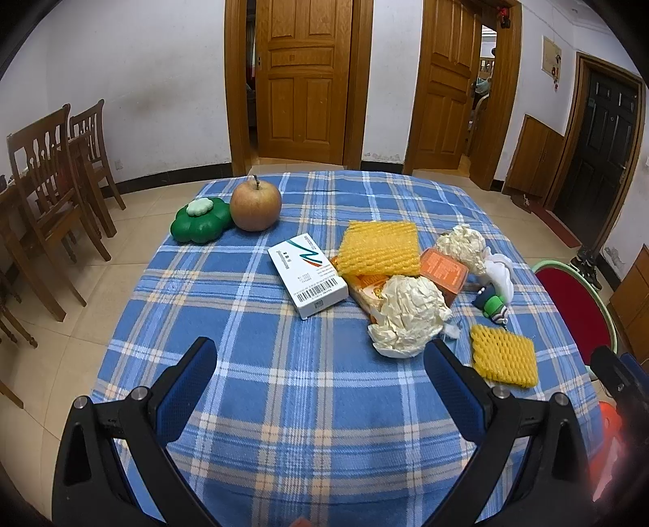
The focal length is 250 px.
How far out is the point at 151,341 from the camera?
188mm

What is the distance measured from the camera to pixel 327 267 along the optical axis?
0.24 m

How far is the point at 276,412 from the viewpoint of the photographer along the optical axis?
15.9 centimetres

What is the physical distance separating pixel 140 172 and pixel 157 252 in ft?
6.75

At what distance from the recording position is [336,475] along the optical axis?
0.12 m

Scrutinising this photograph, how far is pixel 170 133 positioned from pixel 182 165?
0.29 meters

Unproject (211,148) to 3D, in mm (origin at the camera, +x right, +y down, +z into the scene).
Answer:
(-831, -901, 1602)

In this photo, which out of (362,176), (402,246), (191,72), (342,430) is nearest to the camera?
(342,430)

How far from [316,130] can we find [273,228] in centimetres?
185.6

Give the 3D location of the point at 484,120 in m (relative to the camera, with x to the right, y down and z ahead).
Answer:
(1.560, -1.415, 1.691)

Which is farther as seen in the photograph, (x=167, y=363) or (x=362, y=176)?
(x=362, y=176)

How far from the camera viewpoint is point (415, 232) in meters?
0.24

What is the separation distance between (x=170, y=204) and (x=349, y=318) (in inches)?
70.05

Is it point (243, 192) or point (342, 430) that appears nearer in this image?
point (342, 430)

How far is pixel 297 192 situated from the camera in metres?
0.40

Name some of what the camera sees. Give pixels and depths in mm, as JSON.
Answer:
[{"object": "counter", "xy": [283, 405], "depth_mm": 163}]

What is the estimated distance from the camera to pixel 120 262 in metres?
1.08

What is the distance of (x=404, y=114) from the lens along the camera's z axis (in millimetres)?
1512
